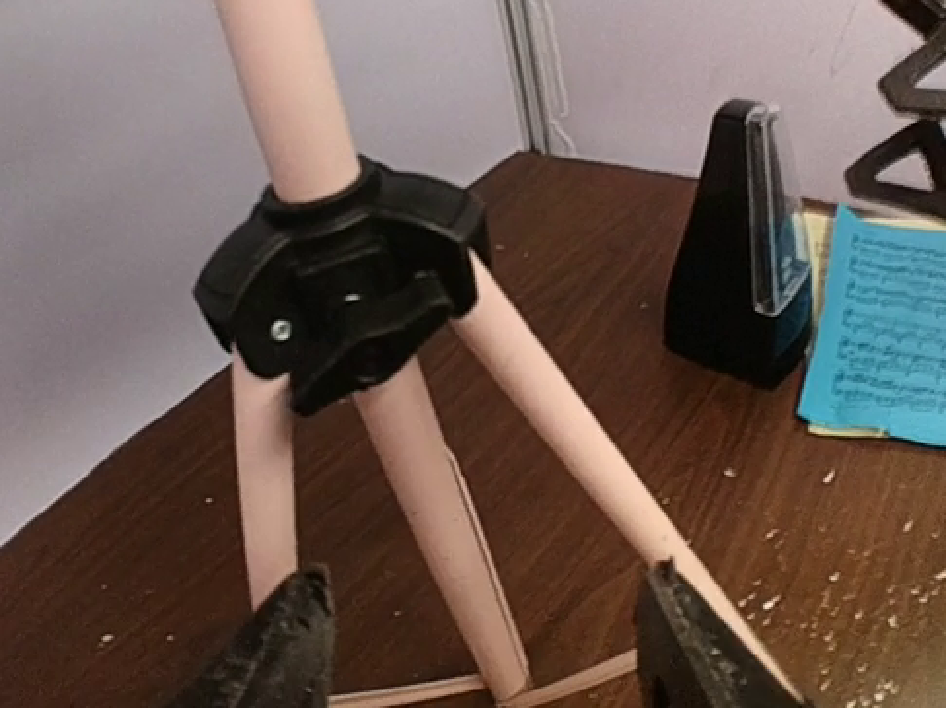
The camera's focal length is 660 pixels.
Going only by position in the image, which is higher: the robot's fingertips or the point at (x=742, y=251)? the point at (x=742, y=251)
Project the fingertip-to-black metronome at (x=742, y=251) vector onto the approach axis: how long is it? 328 millimetres
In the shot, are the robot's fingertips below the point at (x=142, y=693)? no
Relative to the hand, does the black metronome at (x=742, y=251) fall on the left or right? right
